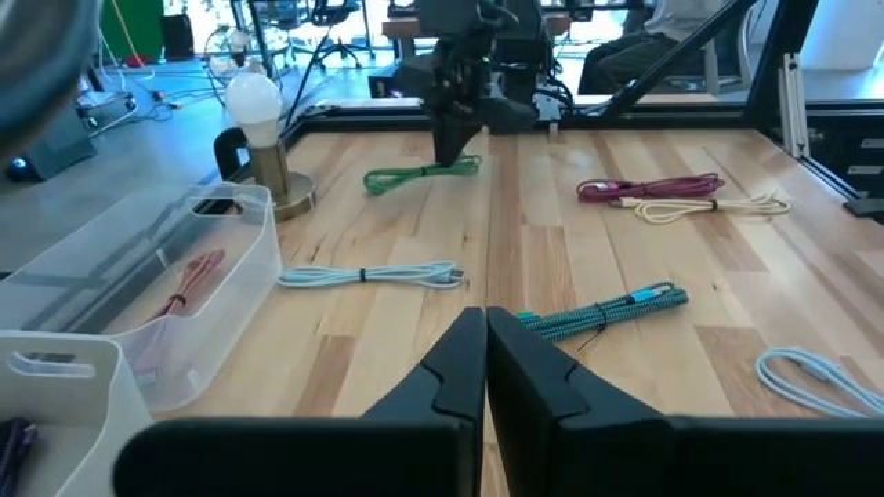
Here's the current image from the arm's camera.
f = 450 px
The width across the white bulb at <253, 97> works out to 2.2 inches.
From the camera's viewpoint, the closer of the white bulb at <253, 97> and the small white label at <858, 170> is the white bulb.
